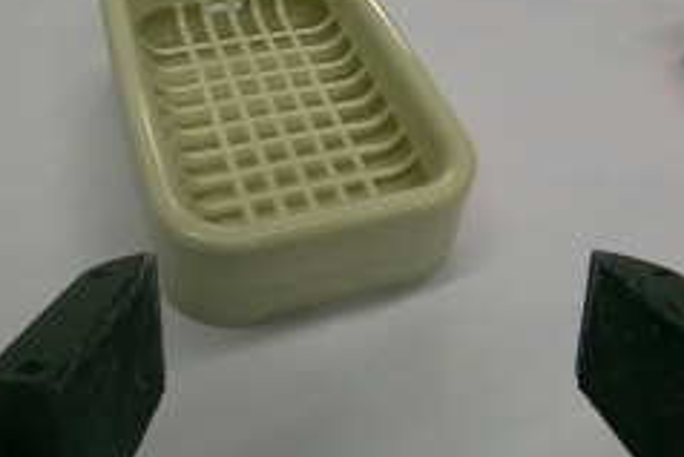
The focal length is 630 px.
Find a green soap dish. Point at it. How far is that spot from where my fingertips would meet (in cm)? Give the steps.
Where the fingertips would meet: pixel (360, 297), depth ~ 11.4 cm
Green soap dish: pixel (306, 162), depth ~ 17.7 cm
Ahead = object depth - fingertip depth = 17.7 - 11.4 = 6.3 cm
Right of the fingertips ~ -1.0 cm
Down from the fingertips ~ -3.4 cm
Straight-line distance = sqrt(ahead**2 + right**2 + down**2) = sqrt(6.3**2 + (-1.0)**2 + (-3.4)**2) = 7.2 cm
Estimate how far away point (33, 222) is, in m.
0.180
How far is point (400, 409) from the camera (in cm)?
15.4
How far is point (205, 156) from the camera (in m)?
0.175
